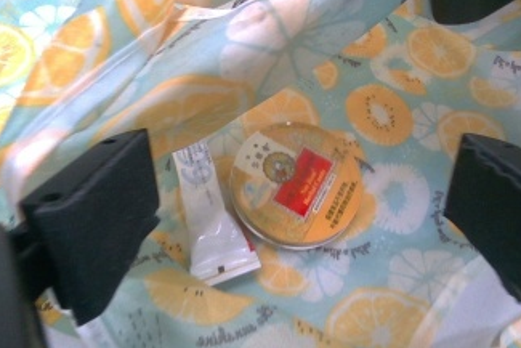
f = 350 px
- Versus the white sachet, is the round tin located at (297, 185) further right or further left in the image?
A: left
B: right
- B
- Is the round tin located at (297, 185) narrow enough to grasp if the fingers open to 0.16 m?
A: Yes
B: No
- A
